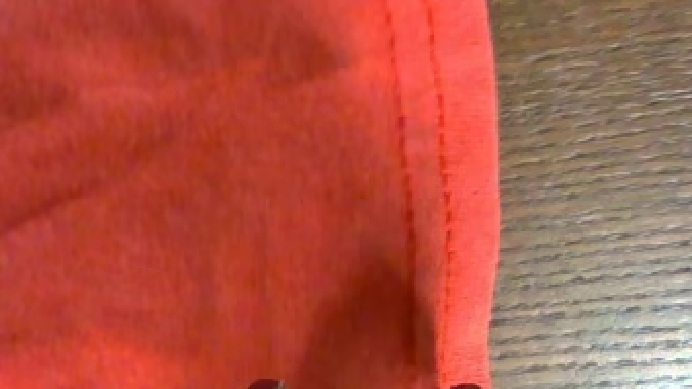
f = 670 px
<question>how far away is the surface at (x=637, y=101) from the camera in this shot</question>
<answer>Approximately 10.3 cm.</answer>
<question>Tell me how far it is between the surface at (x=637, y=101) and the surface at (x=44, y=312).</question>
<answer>Approximately 10.7 cm.</answer>
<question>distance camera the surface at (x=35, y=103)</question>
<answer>Approximately 11.2 cm.</answer>
